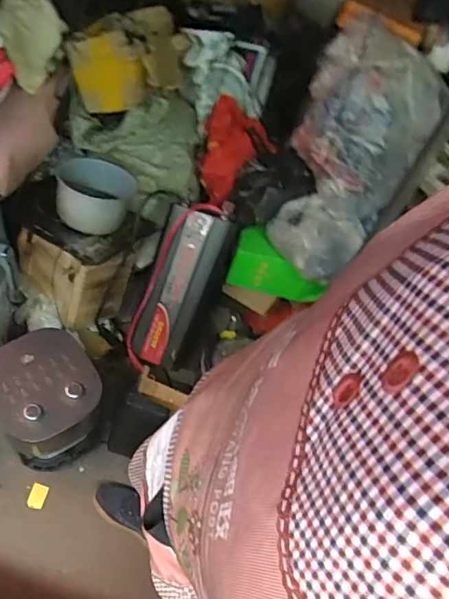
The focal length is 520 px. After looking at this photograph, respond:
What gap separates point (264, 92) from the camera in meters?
1.89

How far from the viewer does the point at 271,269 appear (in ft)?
5.28

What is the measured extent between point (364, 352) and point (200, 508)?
17.7 cm

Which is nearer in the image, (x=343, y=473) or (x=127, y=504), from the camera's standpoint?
(x=343, y=473)

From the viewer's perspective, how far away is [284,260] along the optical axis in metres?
1.59

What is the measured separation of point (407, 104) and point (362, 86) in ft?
0.43

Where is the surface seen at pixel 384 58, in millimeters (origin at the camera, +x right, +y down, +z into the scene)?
(326, -515, 1431)

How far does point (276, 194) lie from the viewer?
1527 mm

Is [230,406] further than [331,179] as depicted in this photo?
No

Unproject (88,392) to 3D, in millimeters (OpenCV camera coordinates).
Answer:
(-326, 224, 1182)

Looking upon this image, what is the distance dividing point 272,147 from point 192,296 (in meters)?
0.50

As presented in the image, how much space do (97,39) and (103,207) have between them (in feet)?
1.50

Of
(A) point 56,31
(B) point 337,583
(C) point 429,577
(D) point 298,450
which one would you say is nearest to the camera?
(C) point 429,577

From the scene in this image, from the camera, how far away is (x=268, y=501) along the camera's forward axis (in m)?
0.25

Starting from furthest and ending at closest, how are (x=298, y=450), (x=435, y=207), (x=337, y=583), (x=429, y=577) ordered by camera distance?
(x=435, y=207) → (x=298, y=450) → (x=337, y=583) → (x=429, y=577)

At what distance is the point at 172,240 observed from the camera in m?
1.49

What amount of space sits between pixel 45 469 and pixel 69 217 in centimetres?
69.9

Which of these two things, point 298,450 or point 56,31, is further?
point 56,31

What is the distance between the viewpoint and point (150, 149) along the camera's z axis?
160.2cm

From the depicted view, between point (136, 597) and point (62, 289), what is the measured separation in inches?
34.42

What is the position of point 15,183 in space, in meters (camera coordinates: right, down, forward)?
(-0.564, -0.304, 1.376)

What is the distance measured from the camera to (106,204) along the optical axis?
53.51 inches

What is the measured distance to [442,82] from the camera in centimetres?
154.6
